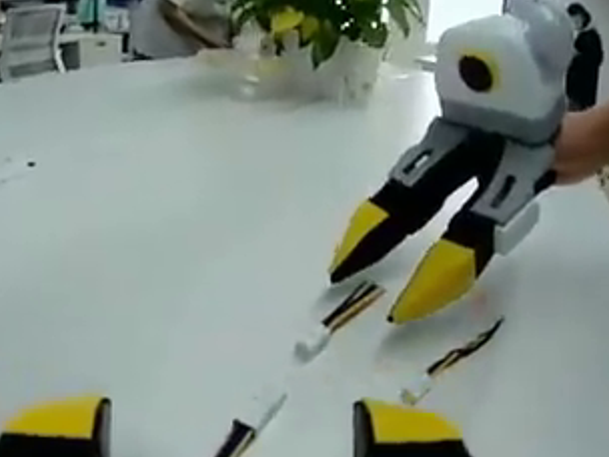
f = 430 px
**Question:** What's the z-distance of the white plug seen at (339, 317) from the camera (meters)? Round it. Use a full sentence.
**Answer:** In this image, the depth of the white plug seen at (339, 317) is roughly 0.22 m.

**Question:** What's the depth of the white connector seen at (261, 411) in this frame (meters)? Round it. Use a full sentence.
**Answer:** The photo places the white connector seen at (261, 411) at a depth of 0.16 m.

**Question:** Work out how far the potted plant seen at (319, 9) is from the camera's viewpoint. (Unit: meters) Round it. Use a full sentence.
**Answer:** From the look of it, the potted plant seen at (319, 9) is 0.65 m from the camera.

**Question:** In this image, which is closer: point (185, 365) or point (1, 47)? Use a full sentence.
**Answer:** Between point (185, 365) and point (1, 47), the lens is nearest to point (185, 365).

